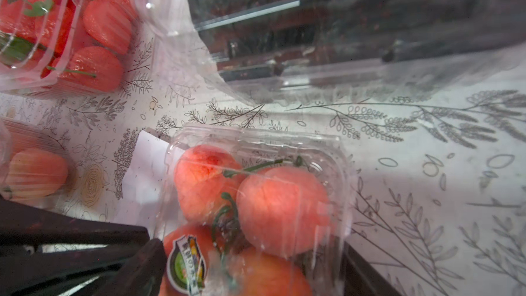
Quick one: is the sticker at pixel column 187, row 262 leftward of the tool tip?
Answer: yes
